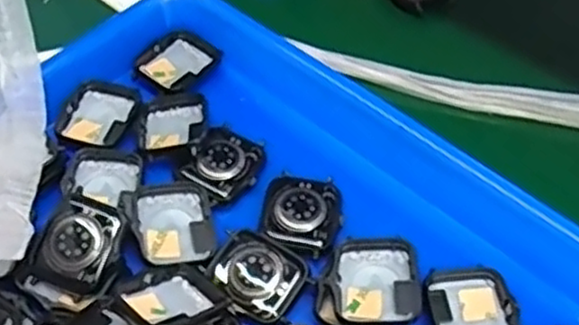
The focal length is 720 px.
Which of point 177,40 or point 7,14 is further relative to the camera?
point 177,40

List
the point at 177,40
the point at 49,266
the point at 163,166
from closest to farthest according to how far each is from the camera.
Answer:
the point at 49,266
the point at 163,166
the point at 177,40

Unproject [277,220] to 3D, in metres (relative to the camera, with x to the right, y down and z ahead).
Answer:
(-0.006, 0.028, 0.347)

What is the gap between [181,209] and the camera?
35.1cm

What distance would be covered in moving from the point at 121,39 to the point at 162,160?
83 millimetres

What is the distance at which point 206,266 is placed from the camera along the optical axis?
1.083 ft

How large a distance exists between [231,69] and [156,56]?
1.73 inches

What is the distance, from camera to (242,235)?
1.107ft

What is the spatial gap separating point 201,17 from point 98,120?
0.09 m

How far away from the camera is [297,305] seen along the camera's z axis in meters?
0.32

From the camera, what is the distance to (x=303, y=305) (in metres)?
0.32

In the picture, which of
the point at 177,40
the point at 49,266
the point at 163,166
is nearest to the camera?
the point at 49,266

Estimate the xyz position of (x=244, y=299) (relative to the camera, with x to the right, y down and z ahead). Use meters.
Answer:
(-0.020, 0.061, 0.318)

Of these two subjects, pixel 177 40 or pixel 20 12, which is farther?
pixel 177 40

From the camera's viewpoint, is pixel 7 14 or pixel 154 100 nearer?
pixel 7 14

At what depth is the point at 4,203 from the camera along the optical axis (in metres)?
0.29

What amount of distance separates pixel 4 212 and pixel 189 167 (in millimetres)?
101

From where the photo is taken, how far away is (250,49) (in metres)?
0.42

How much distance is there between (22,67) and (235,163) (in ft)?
0.37

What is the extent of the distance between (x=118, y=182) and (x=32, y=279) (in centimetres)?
6.6

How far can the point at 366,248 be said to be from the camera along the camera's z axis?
13.14 inches

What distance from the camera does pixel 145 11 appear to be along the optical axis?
409 millimetres

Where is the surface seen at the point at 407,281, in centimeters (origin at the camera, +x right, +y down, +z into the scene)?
(5.3, 5.3, 32.3)
